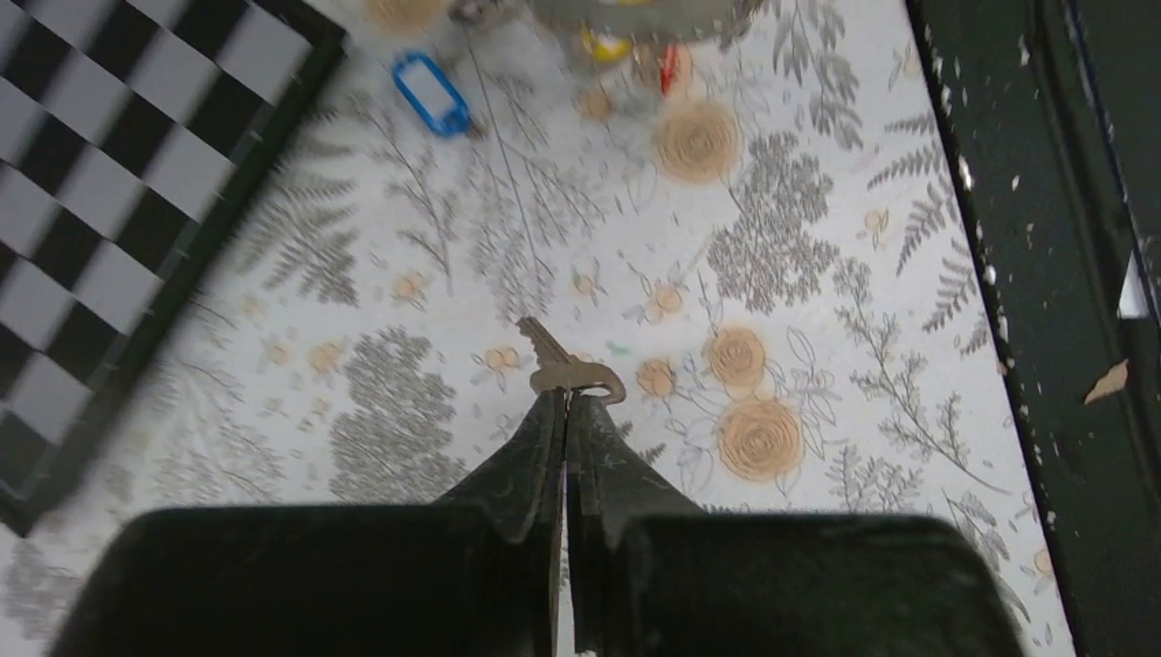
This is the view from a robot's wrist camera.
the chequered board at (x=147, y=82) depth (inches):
12
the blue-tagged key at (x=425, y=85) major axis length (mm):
49
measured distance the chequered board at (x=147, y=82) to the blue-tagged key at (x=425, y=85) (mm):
145
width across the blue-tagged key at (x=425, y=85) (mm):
22
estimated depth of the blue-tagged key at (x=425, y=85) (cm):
29
